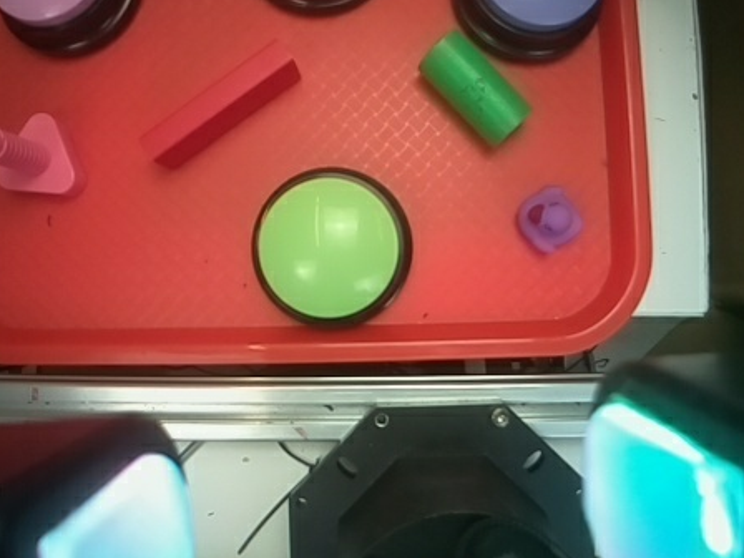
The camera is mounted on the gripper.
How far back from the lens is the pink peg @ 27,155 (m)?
0.273 m
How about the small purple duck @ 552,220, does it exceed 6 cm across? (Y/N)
N
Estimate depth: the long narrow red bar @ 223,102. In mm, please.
281 mm
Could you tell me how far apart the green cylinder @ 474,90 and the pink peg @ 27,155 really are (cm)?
23.4 cm
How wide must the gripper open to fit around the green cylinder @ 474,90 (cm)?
3.0 cm
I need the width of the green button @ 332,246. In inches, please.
3.1 in
